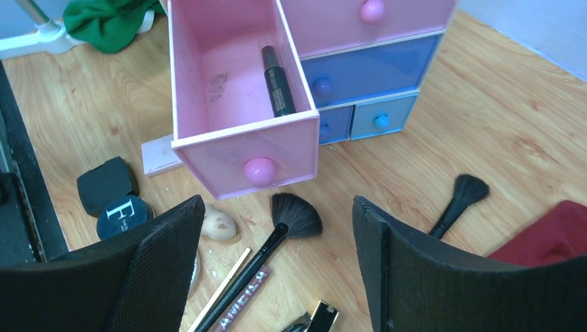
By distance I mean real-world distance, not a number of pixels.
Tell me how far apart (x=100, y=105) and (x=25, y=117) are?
126 mm

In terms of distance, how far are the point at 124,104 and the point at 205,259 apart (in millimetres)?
294

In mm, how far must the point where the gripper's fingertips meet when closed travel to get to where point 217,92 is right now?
139

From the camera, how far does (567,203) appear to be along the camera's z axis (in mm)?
341

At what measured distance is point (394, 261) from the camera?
0.292 ft

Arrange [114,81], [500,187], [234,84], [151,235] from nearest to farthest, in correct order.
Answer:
[151,235] < [234,84] < [500,187] < [114,81]

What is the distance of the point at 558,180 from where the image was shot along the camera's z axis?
36.2cm

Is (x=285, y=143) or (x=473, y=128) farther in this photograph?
(x=473, y=128)

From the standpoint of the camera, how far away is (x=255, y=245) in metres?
0.356

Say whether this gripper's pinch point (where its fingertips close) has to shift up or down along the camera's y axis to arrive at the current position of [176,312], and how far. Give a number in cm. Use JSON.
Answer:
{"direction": "down", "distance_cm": 3.6}

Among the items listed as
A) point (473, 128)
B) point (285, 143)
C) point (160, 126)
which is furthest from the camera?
point (160, 126)

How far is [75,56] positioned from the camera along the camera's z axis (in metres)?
0.541

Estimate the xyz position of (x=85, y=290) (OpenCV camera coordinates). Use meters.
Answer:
(-0.043, 0.027, 0.062)

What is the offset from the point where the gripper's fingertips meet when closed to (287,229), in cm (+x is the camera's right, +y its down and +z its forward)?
(0.2, 5.7, 20.2)

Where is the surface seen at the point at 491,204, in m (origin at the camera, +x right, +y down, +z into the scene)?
(0.242, 0.048, 0.355)

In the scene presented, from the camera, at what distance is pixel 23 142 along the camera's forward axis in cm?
46.6

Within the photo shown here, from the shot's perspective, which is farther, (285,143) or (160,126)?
(160,126)

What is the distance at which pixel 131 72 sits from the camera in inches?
20.01

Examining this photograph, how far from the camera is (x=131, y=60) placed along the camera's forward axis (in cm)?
52.2

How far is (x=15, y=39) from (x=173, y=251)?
69.0 cm

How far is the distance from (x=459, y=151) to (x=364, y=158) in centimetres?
12.5

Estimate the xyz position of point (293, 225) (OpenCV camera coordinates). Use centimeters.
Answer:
(0.4, 7.2, 35.1)

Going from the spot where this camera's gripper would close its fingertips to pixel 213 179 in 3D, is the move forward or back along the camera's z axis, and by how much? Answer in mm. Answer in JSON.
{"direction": "forward", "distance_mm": 25}

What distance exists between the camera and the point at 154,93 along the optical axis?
0.482 metres

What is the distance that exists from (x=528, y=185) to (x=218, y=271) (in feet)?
1.279

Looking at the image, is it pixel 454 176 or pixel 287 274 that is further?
pixel 454 176

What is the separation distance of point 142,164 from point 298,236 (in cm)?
24.7
